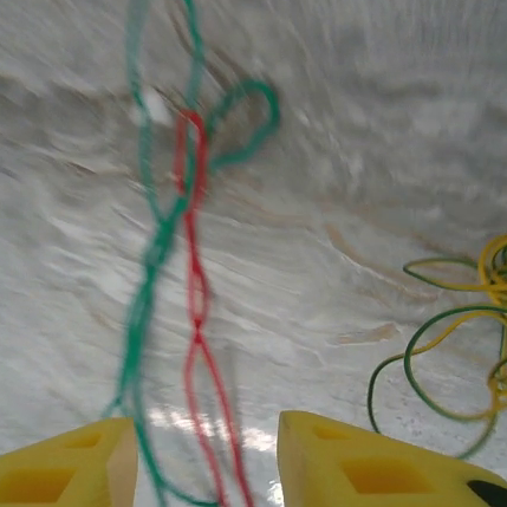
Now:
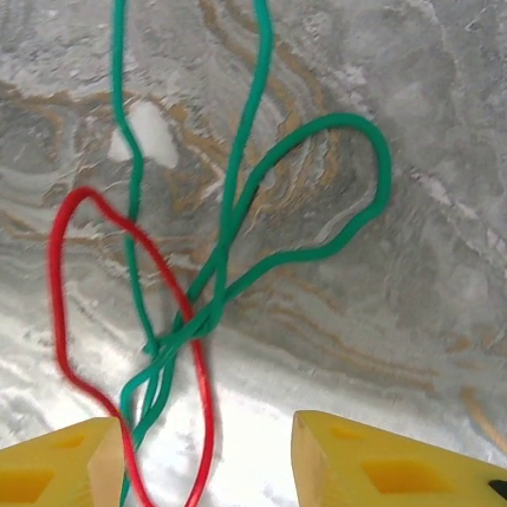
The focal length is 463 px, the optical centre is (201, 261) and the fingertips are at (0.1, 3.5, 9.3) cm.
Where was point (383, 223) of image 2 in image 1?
[277, 137]
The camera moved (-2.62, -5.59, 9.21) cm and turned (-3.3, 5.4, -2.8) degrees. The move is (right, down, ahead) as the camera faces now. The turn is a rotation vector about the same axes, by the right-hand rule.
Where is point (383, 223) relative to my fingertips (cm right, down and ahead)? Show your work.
Match in image 1: (277, 137)
Lens distortion: small
Without the rotation = (277, 137) rotated by (3.3, -5.4, 2.8) degrees = (240, 112)
Parallax in x = 240 − 383 = -143 px
Pixels from centre = 240 − 201 = 39 px
Depth = (focal length × move right − pixels from centre × move ahead) ÷ parallax = (463 × (-2.62) − 39 × 9.21) ÷ (-143) = (-1213.06 − 359.19) ÷ (-143) = -1572.25 ÷ (-143) = 11.0 cm
Right of the camera = (x − centre x) × depth ÷ focal length = (383 − 201) × 11.0 ÷ 463 = 4.3 cm
Down from the camera = (y − centre y) × depth ÷ focal length = (223 − 261) × 11.0 ÷ 463 = -0.9 cm
Offset = (right, down, depth) − fingertips = (4.3, -0.9, 11.0) − (0.1, 3.5, 9.3) = (4.2, -4.4, 1.7) cm
Would closing now pinch that exact spot? no
